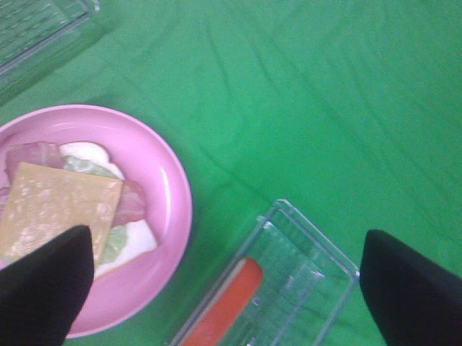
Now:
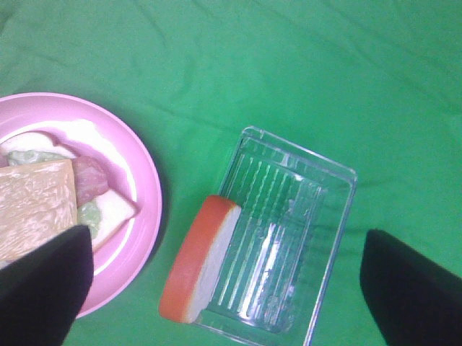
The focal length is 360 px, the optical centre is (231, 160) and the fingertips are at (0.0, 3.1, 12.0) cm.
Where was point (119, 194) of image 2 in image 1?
[148, 225]
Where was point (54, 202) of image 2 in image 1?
[92, 216]
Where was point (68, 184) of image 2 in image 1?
[111, 203]
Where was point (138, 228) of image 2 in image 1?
[154, 262]
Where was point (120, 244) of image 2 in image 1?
[132, 273]
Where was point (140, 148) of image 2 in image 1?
[184, 188]
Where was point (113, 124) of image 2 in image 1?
[169, 159]
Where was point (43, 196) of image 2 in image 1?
[84, 207]
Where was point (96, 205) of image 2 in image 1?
[125, 230]
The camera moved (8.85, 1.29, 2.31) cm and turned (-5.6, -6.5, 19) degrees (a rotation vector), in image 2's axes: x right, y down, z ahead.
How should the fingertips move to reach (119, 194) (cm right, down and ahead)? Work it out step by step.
Same point in image 1: (148, 225)
Lens distortion: small
Without the rotation = (148, 225) rotated by (5.6, 6.5, -19) degrees = (209, 205)
Parallax in x = 209 - 119 = 90 px
Pixels from centre = 209 - 231 = -22 px
Depth = (focal length * move right - pixels from centre * move ahead) / parallax = (360 * 8.85 - (-22) * 2.31) / 90 = (3186 - (-50.82)) / 90 = 3236.82 / 90 = 36.0 cm
Right of the camera = (x - centre x) * depth / focal length = (119 - 231) * 36.0 / 360 = -11.2 cm
Down from the camera = (y - centre y) * depth / focal length = (194 - 160) * 36.0 / 360 = 3.4 cm
From the fingertips = (right, down, depth) - fingertips = (-11.2, 3.4, 36.0) - (0.0, 3.1, 12.0) = (-11.2, 0.3, 24.0) cm
If I closed now, would that point be between the fingertips? no
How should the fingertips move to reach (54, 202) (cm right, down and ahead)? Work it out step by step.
Same point in image 1: (92, 216)
Lens distortion: small
Without the rotation = (92, 216) rotated by (5.6, 6.5, -19) degrees = (157, 213)
Parallax in x = 157 - 54 = 103 px
Pixels from centre = 157 - 231 = -74 px
Depth = (focal length * move right - pixels from centre * move ahead) / parallax = (360 * 8.85 - (-74) * 2.31) / 103 = (3186 - (-170.94)) / 103 = 3356.94 / 103 = 32.6 cm
Right of the camera ~ -15.8 cm
Down from the camera ~ 3.7 cm
From the fingertips = (right, down, depth) - fingertips = (-15.8, 3.7, 32.6) - (0.0, 3.1, 12.0) = (-15.8, 0.6, 20.6) cm
If I closed now, would that point be between the fingertips? no
